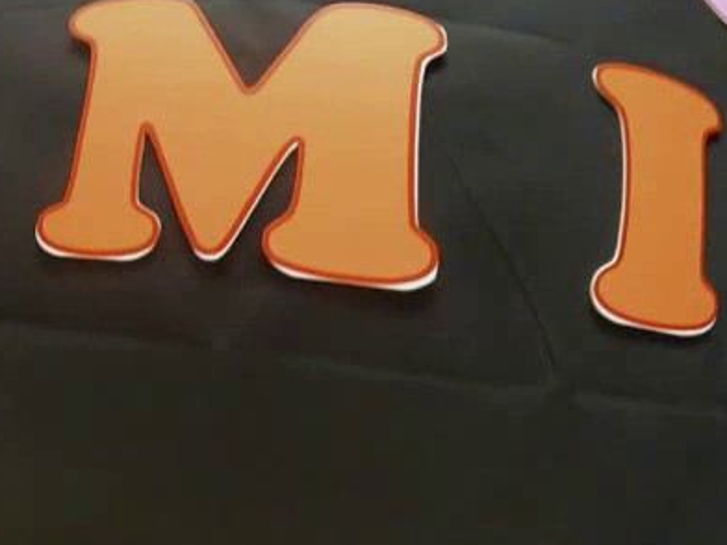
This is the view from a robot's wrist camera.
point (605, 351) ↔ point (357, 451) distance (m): 0.243
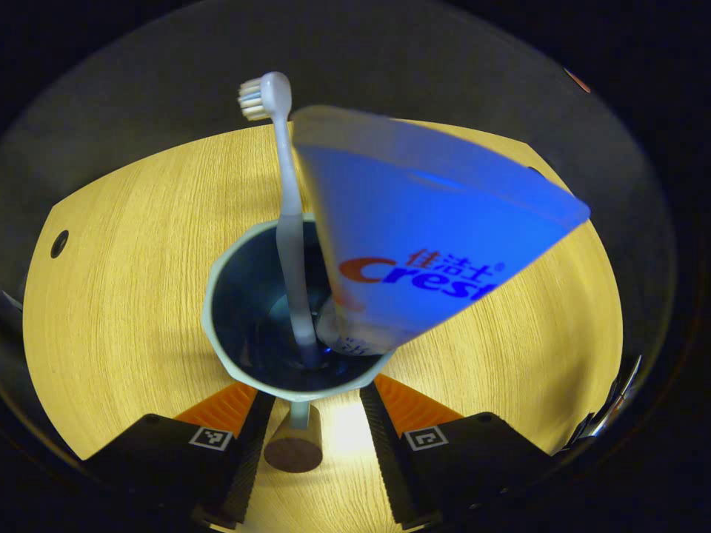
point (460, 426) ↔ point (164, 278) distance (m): 0.312
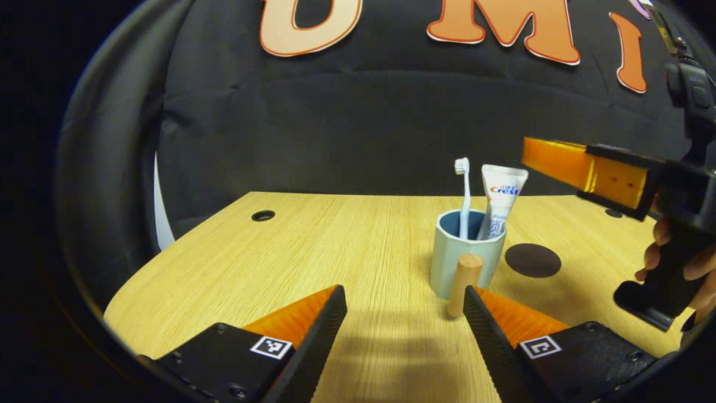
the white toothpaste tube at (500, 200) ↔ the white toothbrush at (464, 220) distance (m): 0.066
